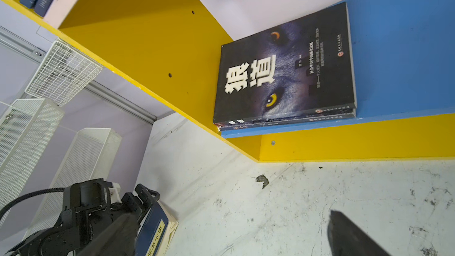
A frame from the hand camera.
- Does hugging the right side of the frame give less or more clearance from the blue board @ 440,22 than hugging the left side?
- less
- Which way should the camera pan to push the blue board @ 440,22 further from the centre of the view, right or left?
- left
